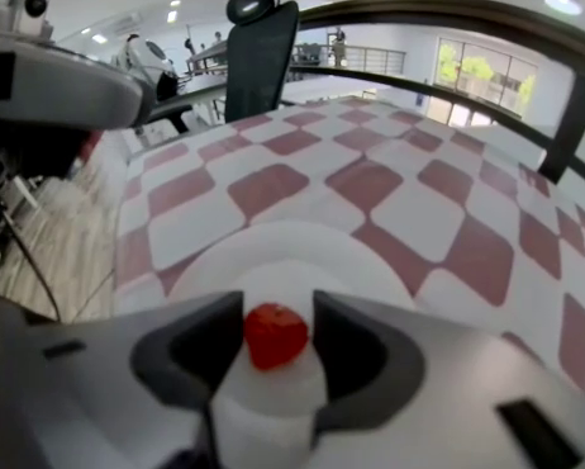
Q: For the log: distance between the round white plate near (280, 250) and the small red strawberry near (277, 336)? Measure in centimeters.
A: 6
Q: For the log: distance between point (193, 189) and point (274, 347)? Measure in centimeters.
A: 18
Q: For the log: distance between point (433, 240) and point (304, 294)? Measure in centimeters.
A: 12
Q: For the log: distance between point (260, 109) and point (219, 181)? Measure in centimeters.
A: 47
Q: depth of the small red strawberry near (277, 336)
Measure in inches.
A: 4
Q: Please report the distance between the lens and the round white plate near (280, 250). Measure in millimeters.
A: 138
